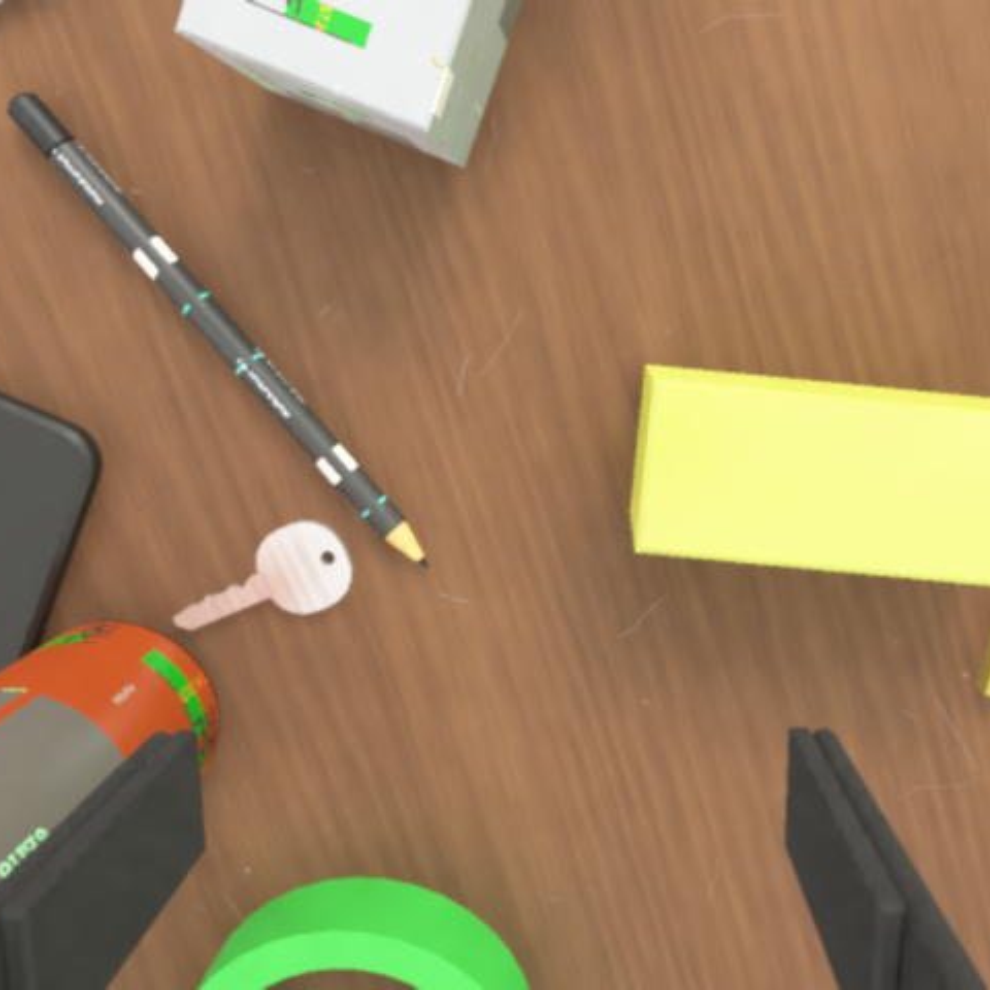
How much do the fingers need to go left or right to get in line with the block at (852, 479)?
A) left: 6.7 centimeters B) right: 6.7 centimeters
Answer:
B) right: 6.7 centimeters
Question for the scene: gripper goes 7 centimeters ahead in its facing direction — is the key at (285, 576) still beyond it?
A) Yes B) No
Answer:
A) Yes
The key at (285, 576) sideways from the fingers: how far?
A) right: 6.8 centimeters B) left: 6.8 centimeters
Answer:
B) left: 6.8 centimeters
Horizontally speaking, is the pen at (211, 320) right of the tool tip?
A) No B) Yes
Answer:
A) No
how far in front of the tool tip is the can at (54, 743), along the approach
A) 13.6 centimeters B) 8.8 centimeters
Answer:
B) 8.8 centimeters
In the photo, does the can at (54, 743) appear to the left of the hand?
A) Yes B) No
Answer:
A) Yes
